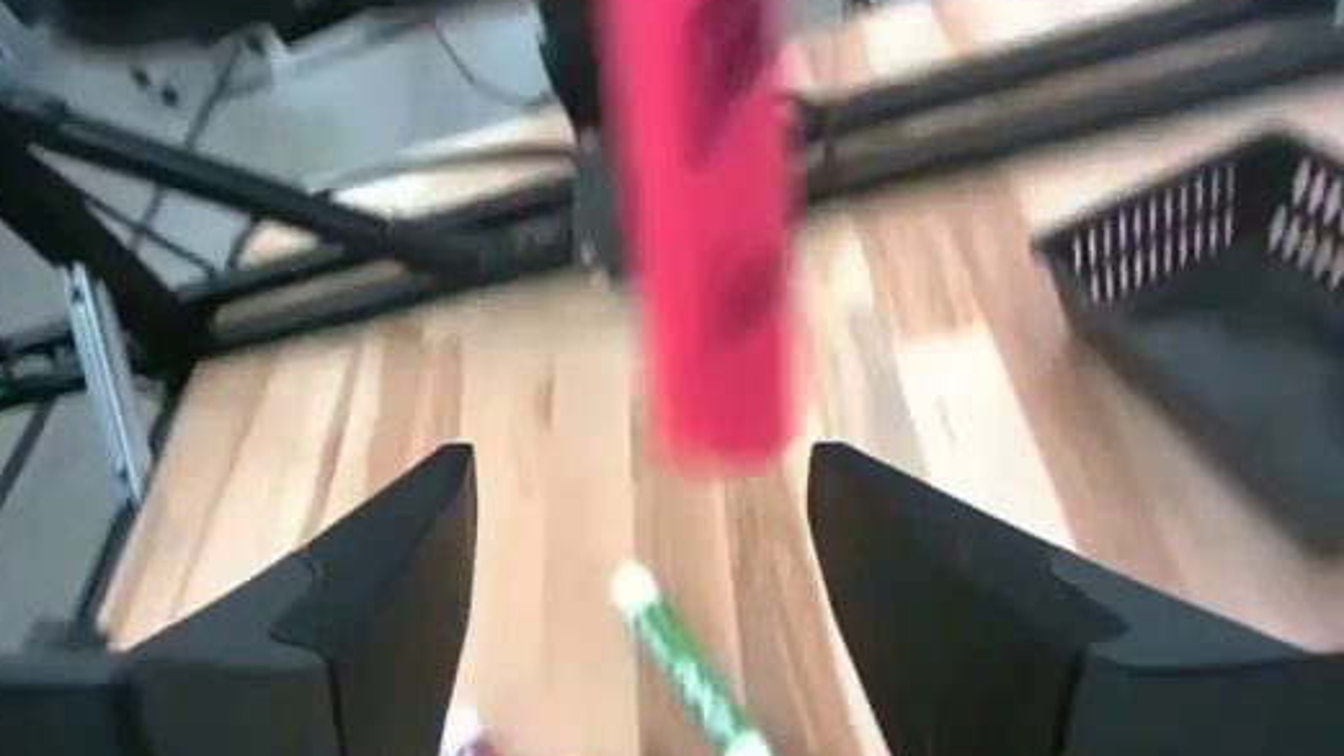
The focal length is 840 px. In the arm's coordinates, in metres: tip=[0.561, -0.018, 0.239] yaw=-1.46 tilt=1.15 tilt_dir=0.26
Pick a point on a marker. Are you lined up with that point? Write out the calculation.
Marker: at (702, 246)
Spot straight below the gripper: below the picture
Error right in the picture ≈ 0.014 m
Error up in the picture ≈ 0.008 m
Picture right, in the arm's axes = (cos(yaw), sin(yaw)) = (cos(-1.46), sin(-1.46)) = (0.111, -0.994)
Picture up, in the arm's axes = (-sin(yaw), cos(yaw)) = (0.994, 0.111)
Move = error right × picture right + error up × picture up = 0.014 × (0.111, -0.994) + 0.008 × (0.994, 0.111) = (0.010, -0.013) m
Goal = tip + move = (0.561, -0.018) + (0.010, -0.013) = (0.571, -0.031) m
Length of the move = √(0.010² + (-0.013)²) = 0.016 m
Lined up (within 0.02 m)? 0.016 < 0.02, so yes
